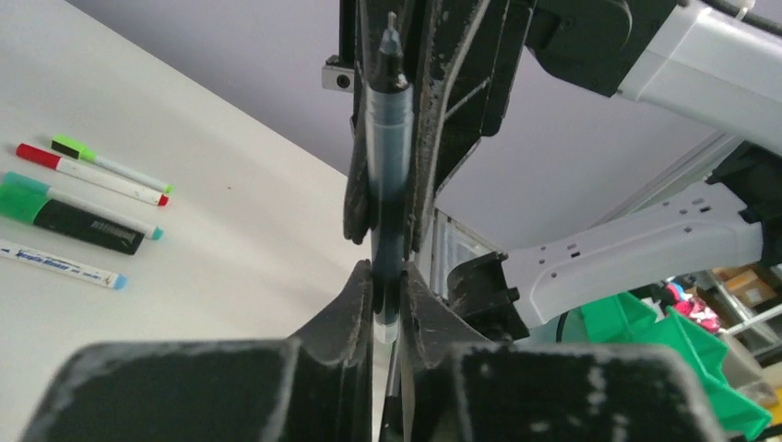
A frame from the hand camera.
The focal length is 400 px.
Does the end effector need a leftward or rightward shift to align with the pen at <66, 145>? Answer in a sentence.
The pen at <66, 145> lies to the gripper's left.
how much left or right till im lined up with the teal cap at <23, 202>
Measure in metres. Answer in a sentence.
Relative to the jaws, the side-to-side position of the teal cap at <23, 202> is 0.292 metres left.
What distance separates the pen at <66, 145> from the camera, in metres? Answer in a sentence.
The depth of the pen at <66, 145> is 0.369 metres.
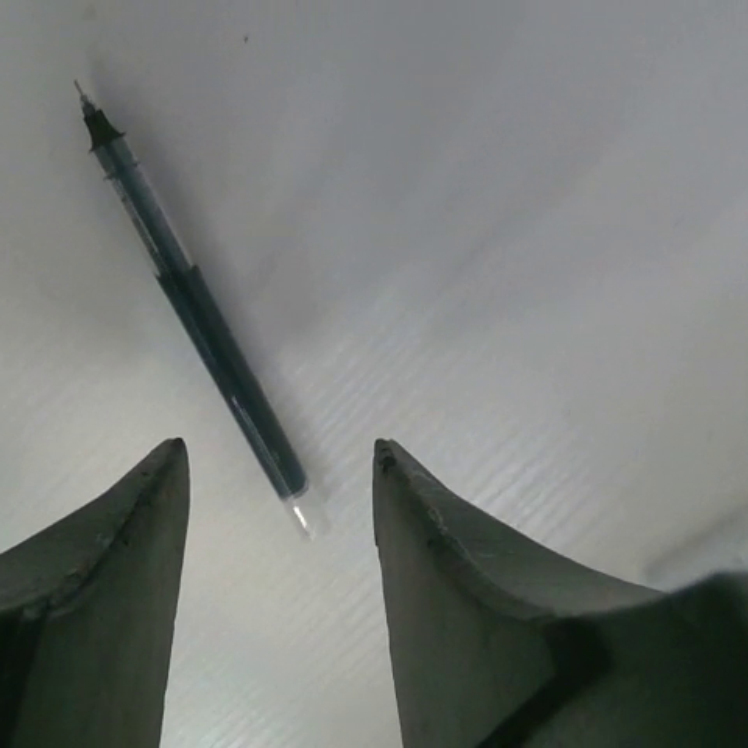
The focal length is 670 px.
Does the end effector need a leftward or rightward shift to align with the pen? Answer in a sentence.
The pen lies to the gripper's left.
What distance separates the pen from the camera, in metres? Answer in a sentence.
The depth of the pen is 0.156 metres.
